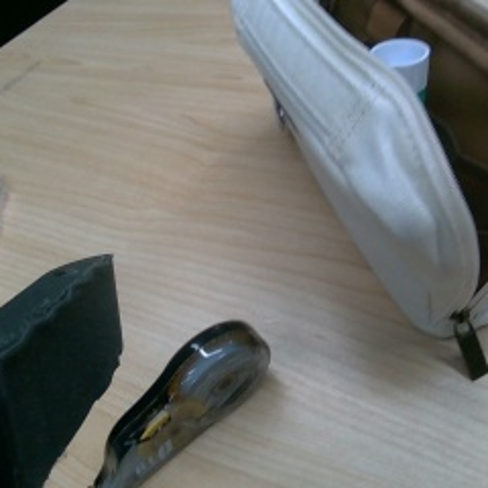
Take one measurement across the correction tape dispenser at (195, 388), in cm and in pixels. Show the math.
Actual span ≈ 7.6 cm
Edge pixels: (103, 462), (259, 337)
Span in the image = sqrt((259 - 103)^2 + (462 - 337)^2) = 200 px
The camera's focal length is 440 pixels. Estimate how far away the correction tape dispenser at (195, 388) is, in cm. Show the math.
Depth = focal length * actual span / span in the image = 440 * 7.6 / 200 = 16.7 cm
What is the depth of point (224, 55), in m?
0.40
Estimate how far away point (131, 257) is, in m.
0.27
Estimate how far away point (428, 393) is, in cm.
19.3
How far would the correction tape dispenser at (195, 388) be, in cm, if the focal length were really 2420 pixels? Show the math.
Depth = focal length * actual span / span in the image = 2420 * 7.6 / 200 = 92.0 cm
